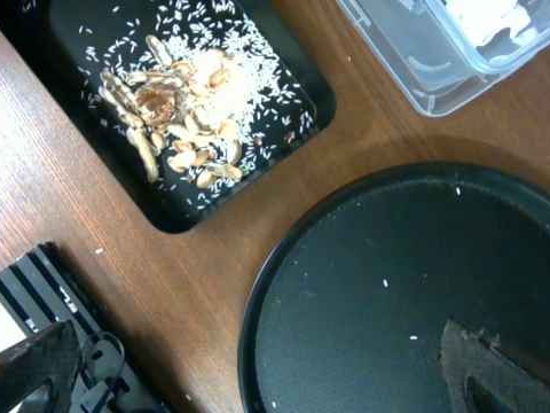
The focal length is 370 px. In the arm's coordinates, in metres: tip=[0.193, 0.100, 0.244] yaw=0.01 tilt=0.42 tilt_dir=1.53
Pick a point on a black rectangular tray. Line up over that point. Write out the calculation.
Black rectangular tray: pixel (45, 24)
Spot straight below the gripper: (256, 234)
Offset right in the image ~ -0.196 m
Offset up in the image ~ 0.193 m
Image right, in the arm's axes = (cos(yaw), sin(yaw)) = (cos(0.01), sin(0.01)) = (1.000, 0.010)
Image up, in the arm's axes = (-sin(yaw), cos(yaw)) = (-0.010, 1.000)
Move = offset right * image right + offset up * image up = -0.196 * (1.000, 0.010) + 0.193 * (-0.010, 1.000) = (-0.198, 0.191) m
New position = tip + move = (0.193, 0.100) + (-0.198, 0.191) = (-0.005, 0.291) m
Length of the move = sqrt((-0.198)**2 + 0.191**2) = 0.275 m
Lined up before the move (within 0.02 m)? 0.275 >= 0.02, so no
